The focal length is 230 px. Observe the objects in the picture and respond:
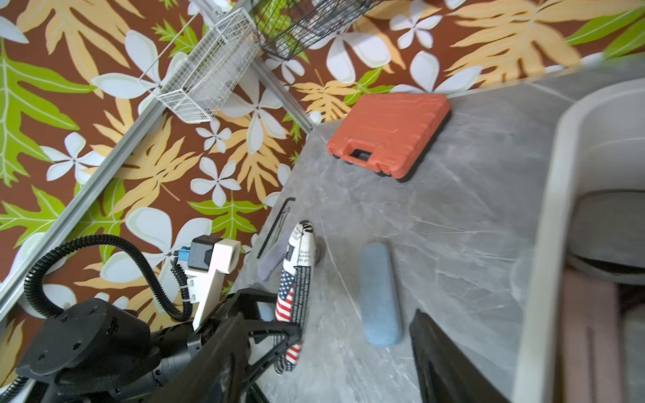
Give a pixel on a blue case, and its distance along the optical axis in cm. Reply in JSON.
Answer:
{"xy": [379, 296], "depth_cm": 37.4}

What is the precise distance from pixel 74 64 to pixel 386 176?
0.710 m

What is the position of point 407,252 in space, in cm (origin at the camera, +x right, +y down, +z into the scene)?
(16.0, 8.8, 41.8)

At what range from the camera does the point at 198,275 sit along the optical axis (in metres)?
0.247

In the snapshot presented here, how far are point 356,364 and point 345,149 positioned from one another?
0.435 m

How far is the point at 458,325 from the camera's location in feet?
1.058

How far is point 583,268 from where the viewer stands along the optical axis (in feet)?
0.586

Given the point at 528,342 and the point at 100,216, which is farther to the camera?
the point at 100,216

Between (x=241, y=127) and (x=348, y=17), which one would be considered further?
(x=241, y=127)

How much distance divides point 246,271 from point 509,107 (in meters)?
0.741

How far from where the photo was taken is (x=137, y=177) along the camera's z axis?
56.6 cm

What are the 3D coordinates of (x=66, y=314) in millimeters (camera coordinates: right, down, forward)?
(-235, 98, 208)

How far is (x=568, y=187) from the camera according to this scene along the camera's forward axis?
180mm

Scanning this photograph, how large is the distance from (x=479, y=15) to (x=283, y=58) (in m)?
0.435

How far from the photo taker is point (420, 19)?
17.92 inches

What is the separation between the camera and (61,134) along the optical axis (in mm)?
471

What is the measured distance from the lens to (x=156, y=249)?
60.8cm

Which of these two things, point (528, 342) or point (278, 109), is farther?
point (278, 109)
